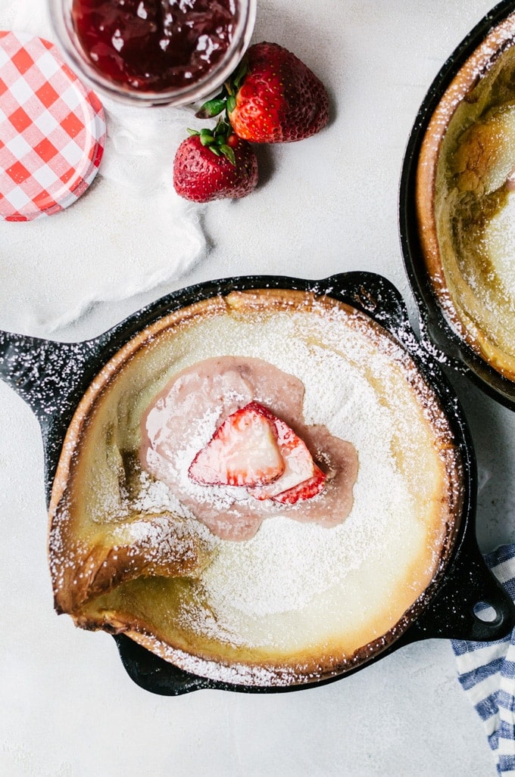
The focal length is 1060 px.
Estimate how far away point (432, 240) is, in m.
0.41
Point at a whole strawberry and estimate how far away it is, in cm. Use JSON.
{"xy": [272, 97], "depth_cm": 41.9}
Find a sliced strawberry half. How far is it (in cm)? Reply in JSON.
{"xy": [240, 452], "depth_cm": 43.3}
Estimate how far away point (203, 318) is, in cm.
42.0
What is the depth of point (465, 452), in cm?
42.0
